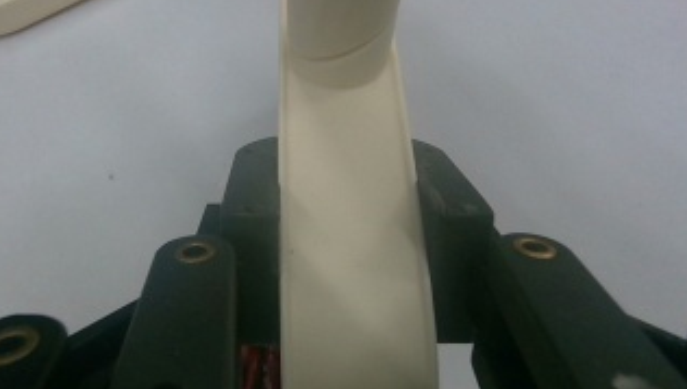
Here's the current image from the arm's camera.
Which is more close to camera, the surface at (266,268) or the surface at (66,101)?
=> The surface at (266,268).
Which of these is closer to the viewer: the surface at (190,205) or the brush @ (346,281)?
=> The brush @ (346,281).
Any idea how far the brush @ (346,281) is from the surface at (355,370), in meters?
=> 0.014 meters.
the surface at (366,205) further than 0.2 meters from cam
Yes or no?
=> No.
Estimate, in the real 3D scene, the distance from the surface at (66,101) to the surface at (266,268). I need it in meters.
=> 0.188 meters.
